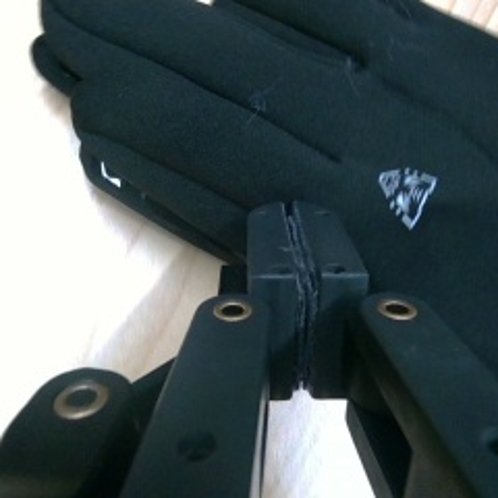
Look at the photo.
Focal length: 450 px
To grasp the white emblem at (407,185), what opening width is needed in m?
0.013
